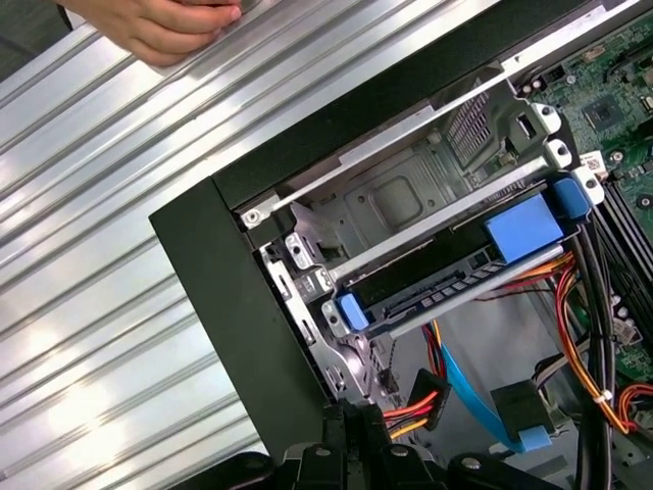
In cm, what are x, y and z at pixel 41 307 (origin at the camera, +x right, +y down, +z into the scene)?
(-27.4, 5.6, 38.4)

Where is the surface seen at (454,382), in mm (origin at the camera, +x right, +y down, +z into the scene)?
(68, 71, 215)

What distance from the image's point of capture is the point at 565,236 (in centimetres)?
17.8

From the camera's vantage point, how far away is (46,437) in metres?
0.38

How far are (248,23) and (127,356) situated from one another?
0.32m

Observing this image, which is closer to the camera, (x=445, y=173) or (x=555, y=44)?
(x=555, y=44)

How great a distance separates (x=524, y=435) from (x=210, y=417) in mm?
299

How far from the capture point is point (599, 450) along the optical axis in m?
0.21

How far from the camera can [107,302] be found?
0.37 metres

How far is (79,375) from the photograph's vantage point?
37.8 centimetres

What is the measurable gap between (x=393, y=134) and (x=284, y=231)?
0.06 meters

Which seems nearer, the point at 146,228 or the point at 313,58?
the point at 313,58

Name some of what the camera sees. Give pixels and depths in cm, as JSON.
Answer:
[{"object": "disk", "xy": [448, 275], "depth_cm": 18.1}]

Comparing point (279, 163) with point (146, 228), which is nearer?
point (279, 163)

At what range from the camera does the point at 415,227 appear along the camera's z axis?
18.2 centimetres

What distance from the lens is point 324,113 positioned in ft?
0.55

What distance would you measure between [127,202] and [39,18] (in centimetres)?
130.6

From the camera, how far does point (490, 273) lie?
18.5 centimetres
